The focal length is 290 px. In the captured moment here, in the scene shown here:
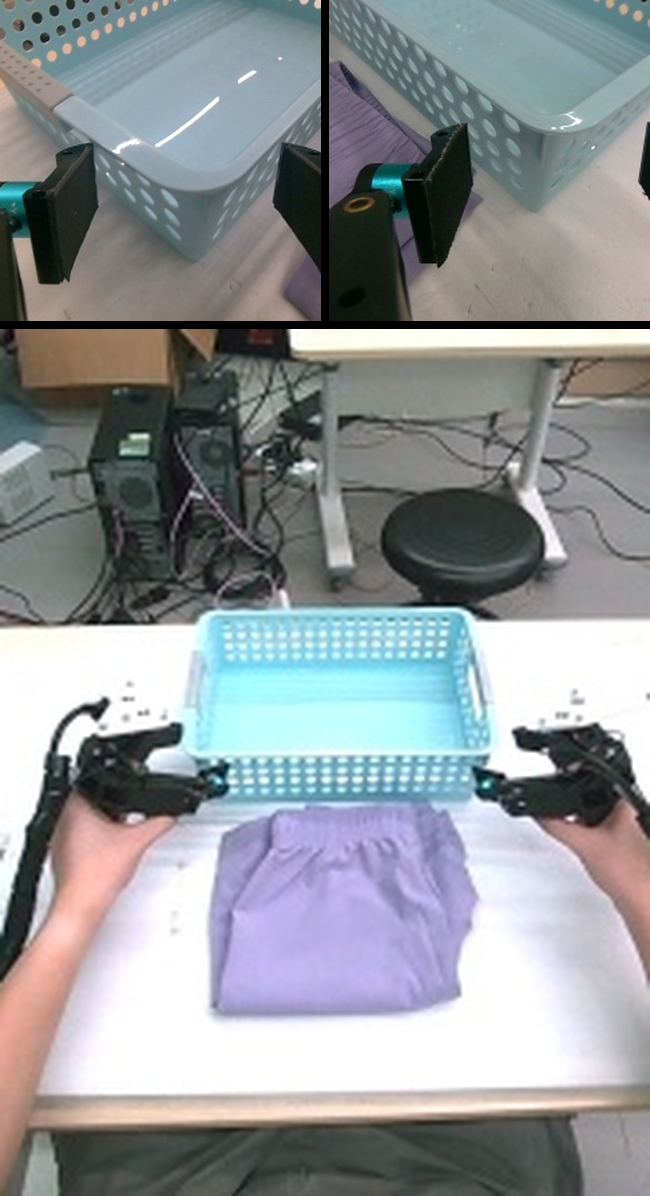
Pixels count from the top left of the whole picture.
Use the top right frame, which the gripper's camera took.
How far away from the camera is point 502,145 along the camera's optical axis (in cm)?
13.0

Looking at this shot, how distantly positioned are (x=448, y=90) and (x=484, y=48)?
0.123 metres

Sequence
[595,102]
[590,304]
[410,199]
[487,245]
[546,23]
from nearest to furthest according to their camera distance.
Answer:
[410,199], [595,102], [590,304], [487,245], [546,23]

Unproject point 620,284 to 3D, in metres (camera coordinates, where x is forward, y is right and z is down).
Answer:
(0.136, 0.065, 0.062)

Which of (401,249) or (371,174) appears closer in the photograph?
(371,174)

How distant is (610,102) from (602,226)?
8.1 cm

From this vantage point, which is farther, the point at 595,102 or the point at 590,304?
the point at 590,304

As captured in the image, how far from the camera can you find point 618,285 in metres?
0.136

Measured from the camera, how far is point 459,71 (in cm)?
10.7

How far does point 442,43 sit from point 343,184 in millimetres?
156

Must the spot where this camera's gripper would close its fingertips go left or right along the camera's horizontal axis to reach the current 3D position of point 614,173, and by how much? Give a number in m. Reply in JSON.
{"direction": "right", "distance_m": 0.053}

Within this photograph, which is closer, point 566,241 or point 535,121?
point 535,121

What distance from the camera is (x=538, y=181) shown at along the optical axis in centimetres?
13.1

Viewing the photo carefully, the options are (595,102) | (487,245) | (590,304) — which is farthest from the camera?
(487,245)

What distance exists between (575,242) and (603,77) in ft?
0.457

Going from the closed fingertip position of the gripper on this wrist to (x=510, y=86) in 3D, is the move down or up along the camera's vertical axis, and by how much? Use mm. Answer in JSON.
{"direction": "up", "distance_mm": 62}

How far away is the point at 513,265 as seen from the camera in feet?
0.482

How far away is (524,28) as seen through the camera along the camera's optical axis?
26.3 centimetres

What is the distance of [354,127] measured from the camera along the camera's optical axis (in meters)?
0.163

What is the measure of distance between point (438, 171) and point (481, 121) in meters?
0.049

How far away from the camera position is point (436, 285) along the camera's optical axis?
0.476 ft

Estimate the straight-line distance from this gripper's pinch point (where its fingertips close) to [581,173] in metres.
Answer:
0.072

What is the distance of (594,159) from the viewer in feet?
0.591

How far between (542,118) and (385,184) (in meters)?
0.052

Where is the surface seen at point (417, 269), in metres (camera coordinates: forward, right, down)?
(0.149, -0.034, 0.053)

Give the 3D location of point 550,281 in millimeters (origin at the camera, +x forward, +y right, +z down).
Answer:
(140, 30, 60)

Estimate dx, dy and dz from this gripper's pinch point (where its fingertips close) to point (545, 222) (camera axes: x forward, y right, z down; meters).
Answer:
(0.049, 0.005, 0.028)
